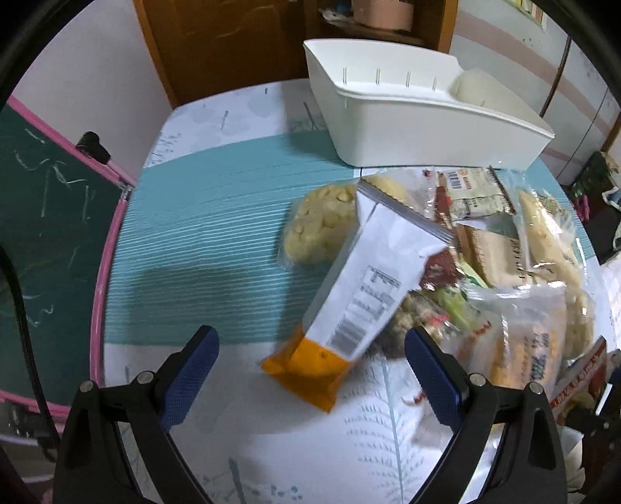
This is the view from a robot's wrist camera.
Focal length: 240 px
### I'm trying to tell which is farther from the camera, the spot at (427, 255) or the empty white bin located at (411, 128).
The more distant is the empty white bin located at (411, 128).

### I'm trying to tell which is farther from the camera, the spot at (236, 169) or the spot at (412, 106).
The more distant is the spot at (236, 169).

### I'm trying to tell which is farther from the camera, the spot at (273, 310) or the spot at (437, 147).
The more distant is the spot at (437, 147).

